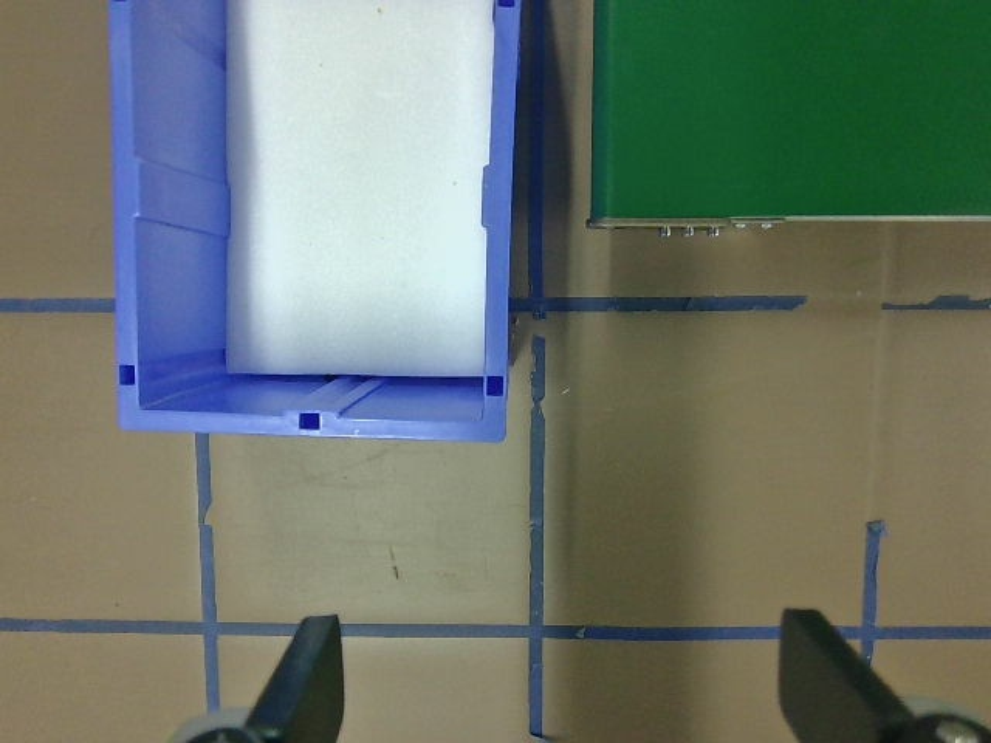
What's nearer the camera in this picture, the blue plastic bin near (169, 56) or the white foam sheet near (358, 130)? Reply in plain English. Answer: Should be the blue plastic bin.
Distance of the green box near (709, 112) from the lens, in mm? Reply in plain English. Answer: The camera is 409 millimetres from the green box near (709, 112).
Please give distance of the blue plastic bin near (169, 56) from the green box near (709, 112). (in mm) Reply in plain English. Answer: ~303 millimetres
